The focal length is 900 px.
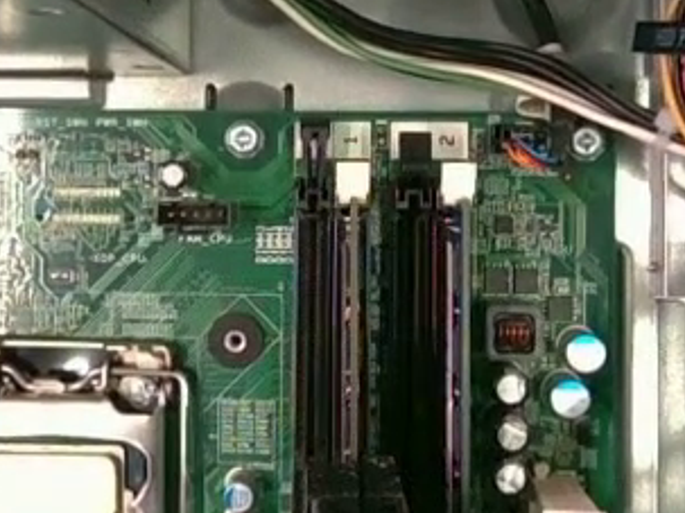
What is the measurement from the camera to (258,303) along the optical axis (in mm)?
193

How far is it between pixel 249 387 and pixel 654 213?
0.313 ft

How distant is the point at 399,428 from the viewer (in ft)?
0.590

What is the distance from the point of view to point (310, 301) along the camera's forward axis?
17.6 cm

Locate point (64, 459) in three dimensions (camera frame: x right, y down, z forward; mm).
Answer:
(-58, 42, 190)

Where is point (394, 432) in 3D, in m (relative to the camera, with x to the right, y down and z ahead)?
(0.010, 0.034, 0.180)

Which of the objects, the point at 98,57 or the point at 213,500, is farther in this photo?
the point at 213,500

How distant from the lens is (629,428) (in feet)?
0.664

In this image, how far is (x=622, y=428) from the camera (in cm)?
20.0

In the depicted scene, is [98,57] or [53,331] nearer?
[98,57]

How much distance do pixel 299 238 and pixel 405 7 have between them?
0.187ft

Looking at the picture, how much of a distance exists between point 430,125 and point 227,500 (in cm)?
9.0

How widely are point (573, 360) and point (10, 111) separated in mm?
130

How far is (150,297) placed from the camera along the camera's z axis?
0.193 metres

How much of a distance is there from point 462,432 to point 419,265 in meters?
0.033

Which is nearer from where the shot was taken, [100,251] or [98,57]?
[98,57]

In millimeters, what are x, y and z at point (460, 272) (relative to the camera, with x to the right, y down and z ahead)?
(23, 3, 180)

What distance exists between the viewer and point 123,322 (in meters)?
0.194

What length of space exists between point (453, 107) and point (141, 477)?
10.2cm

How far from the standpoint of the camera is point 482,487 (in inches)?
7.38

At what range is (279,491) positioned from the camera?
194mm
